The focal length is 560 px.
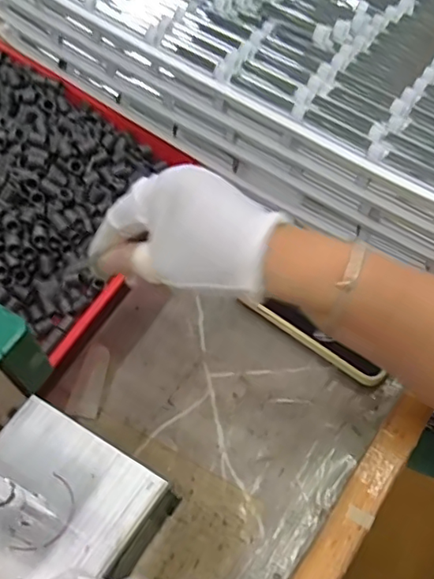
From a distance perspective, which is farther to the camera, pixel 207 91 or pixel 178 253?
pixel 207 91

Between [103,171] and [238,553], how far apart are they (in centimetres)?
33.8

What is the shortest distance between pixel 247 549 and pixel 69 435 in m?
0.148

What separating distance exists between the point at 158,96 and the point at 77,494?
33.4 centimetres

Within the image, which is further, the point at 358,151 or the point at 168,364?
the point at 168,364

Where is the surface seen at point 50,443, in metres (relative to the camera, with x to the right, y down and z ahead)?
(-0.112, 0.106, 0.386)

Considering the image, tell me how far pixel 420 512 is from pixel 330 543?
14.5cm

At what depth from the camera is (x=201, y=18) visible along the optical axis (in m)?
0.498

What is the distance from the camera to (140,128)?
1.816 ft

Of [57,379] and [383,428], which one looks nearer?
[383,428]

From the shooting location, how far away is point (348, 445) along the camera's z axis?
1.385ft

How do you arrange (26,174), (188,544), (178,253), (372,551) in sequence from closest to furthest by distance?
(178,253), (188,544), (372,551), (26,174)

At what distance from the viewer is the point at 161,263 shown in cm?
33.3

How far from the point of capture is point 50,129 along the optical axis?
53.4 centimetres

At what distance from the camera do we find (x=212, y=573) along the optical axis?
0.374m

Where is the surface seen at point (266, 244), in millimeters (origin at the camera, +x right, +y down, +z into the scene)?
(29, -24, 323)

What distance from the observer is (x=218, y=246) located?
327mm

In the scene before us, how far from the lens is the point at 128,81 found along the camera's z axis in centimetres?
52.7

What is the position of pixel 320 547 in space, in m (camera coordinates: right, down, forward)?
(0.070, 0.176, 0.360)

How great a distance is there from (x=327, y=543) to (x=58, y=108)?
43.5cm

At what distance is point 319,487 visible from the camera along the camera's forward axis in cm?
40.2

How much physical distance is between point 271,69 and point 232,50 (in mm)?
35

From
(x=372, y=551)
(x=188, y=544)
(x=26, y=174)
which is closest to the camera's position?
(x=188, y=544)
